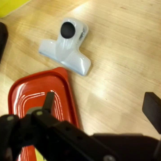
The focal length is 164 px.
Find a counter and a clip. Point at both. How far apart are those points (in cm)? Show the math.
Counter: pixel (122, 62), depth ≈ 23.4 cm
Clip: pixel (67, 50), depth ≈ 23.6 cm
Difference in the image plane ≈ 8.0 cm
Depth difference = 23.6 - 23.4 = 0.2 cm
Straight-line distance = √(difference in the image plane² + depth difference²) = √(8.0² + 0.2²) = 8.0 cm
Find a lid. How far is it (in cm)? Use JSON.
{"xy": [38, 87], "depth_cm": 27.3}
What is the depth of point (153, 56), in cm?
22.0
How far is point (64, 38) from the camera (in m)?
0.227
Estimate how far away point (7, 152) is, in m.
0.082
